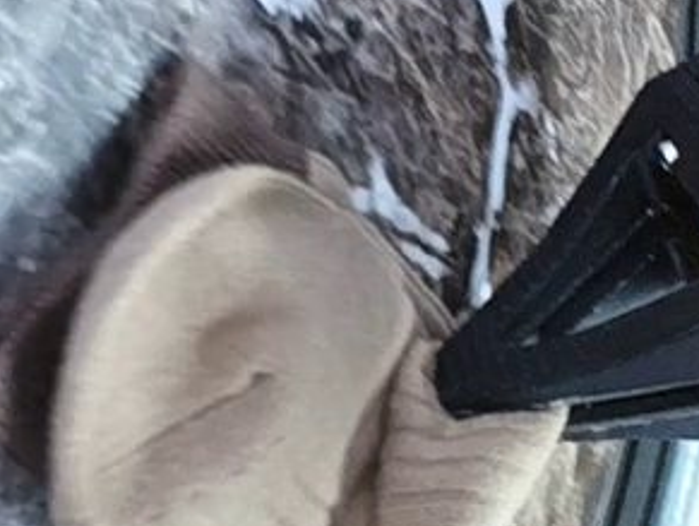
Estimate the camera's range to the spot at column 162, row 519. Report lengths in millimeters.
roughly 117 mm
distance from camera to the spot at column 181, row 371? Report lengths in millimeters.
roughly 121 mm
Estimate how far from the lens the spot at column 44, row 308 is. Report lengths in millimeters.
roughly 113 mm
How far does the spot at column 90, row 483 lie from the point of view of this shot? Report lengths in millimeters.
roughly 110 mm
